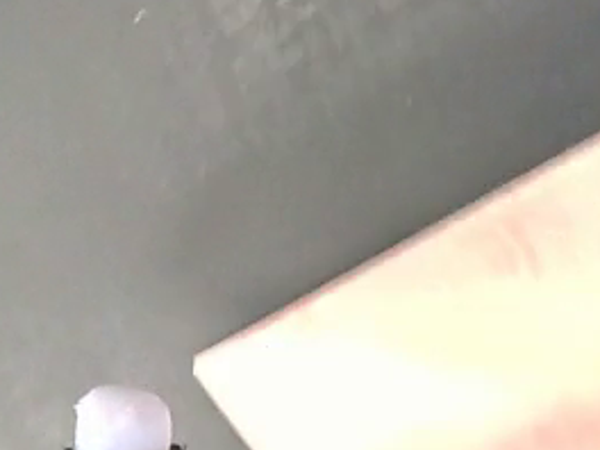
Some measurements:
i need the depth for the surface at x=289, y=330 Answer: 167 mm.
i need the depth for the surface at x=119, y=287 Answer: 177 mm.
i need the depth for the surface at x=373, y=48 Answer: 146 mm.
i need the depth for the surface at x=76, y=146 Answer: 168 mm.
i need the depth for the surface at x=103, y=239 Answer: 174 mm.
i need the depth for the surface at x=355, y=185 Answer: 155 mm.
